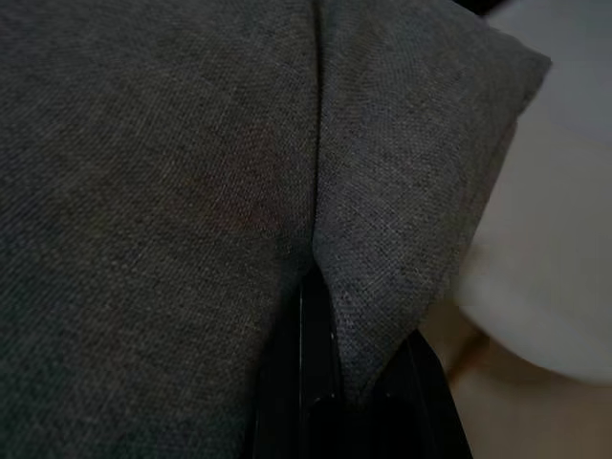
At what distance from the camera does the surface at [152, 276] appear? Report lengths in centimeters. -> 6.8
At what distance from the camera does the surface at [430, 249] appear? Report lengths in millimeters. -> 75
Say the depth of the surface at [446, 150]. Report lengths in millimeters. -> 86
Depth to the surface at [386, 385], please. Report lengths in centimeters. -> 6.7
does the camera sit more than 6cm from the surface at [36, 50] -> yep
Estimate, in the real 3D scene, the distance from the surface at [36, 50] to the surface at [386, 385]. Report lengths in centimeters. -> 9.2
